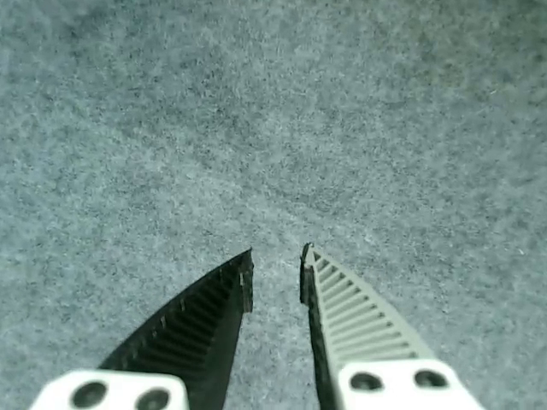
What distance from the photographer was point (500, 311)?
17.7cm

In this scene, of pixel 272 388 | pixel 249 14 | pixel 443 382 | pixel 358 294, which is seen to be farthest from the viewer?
pixel 272 388

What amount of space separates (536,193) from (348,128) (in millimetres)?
87

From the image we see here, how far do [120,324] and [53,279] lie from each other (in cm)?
3.8

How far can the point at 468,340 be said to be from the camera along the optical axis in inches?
7.07

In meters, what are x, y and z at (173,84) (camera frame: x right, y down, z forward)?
(-0.044, -0.053, 0.170)

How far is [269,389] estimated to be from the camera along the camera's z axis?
0.19m

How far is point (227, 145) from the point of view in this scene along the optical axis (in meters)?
0.17

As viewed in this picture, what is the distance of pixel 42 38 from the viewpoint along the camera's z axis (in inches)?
6.70

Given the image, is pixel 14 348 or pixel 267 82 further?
pixel 14 348

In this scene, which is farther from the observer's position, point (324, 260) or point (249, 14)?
point (249, 14)

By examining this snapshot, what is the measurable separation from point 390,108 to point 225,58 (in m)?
0.07

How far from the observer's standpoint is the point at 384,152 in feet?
0.56

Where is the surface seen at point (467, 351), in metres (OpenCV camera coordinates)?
(0.090, 0.068, 0.180)

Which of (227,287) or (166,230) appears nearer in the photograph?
(227,287)

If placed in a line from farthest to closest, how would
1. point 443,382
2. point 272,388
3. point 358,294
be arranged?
point 272,388 > point 358,294 > point 443,382

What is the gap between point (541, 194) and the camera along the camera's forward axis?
0.555 feet

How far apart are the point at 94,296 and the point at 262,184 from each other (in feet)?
0.32

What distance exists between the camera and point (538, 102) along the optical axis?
16.4 cm

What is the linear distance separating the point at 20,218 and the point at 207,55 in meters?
0.12

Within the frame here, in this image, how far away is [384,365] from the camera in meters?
0.08

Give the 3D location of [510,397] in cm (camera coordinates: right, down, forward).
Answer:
(11.2, 9.1, 18.2)
